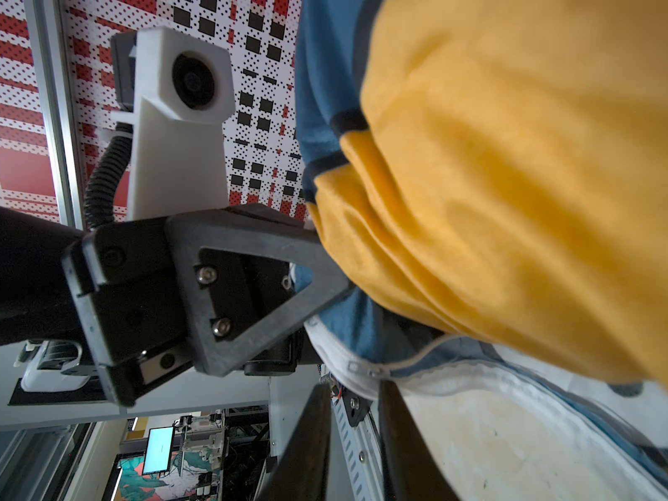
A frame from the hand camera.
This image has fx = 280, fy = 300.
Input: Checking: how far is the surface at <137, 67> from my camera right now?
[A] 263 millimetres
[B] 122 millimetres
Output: B
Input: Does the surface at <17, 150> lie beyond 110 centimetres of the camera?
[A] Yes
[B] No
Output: B
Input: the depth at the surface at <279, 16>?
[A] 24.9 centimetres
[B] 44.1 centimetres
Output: B
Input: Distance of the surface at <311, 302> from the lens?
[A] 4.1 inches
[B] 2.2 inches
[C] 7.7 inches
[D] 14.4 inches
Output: A
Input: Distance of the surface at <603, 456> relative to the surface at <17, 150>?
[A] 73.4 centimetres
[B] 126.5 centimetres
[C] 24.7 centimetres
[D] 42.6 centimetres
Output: A
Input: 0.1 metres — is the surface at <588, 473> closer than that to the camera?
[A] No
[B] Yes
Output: A
